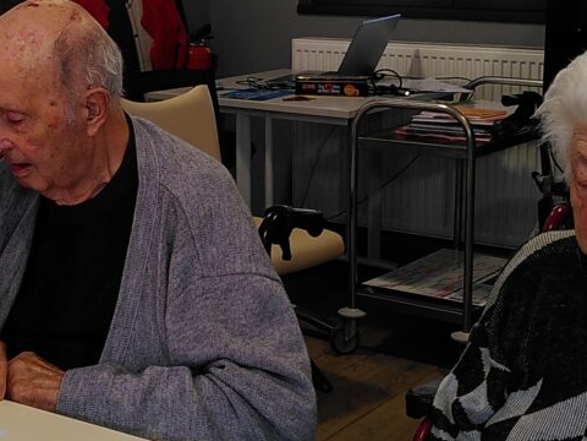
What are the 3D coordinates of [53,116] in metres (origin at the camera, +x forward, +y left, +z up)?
(1.63, 0.34, 0.14)

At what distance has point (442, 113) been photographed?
12.8ft

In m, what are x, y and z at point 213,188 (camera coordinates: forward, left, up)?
(1.73, 0.12, 0.05)

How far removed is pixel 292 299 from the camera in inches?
183

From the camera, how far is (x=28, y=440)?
4.88 ft

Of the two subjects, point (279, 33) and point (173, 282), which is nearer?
point (173, 282)

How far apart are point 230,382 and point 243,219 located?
253mm

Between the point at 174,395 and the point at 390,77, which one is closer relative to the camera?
the point at 174,395

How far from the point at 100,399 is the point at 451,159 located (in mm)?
3463

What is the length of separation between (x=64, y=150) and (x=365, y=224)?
3623mm

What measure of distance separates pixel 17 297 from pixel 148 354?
0.26m

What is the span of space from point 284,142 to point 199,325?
12.0 feet

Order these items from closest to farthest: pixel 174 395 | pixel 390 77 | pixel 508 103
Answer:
pixel 174 395
pixel 508 103
pixel 390 77

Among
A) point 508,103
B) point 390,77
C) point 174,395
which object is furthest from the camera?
point 390,77

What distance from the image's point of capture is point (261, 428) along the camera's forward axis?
5.33 feet

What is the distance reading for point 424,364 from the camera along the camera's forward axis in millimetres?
4028

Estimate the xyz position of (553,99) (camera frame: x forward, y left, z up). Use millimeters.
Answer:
(1707, -362, 170)

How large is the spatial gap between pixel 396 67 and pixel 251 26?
79cm

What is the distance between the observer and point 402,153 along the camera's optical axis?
5.00m

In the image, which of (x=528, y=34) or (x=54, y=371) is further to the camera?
(x=528, y=34)

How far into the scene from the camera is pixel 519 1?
4.71 meters

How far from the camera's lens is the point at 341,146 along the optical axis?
520 cm

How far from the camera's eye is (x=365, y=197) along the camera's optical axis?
5.12 metres
